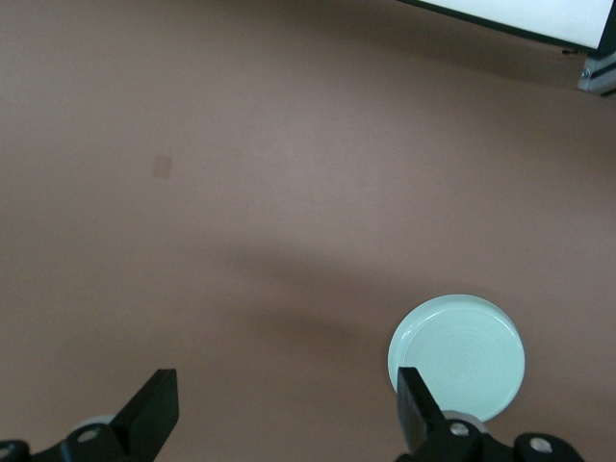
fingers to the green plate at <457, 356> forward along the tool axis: 11.7 inches
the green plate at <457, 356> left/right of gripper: right
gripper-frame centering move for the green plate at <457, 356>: 7.7 inches to the right; 4.7 inches down
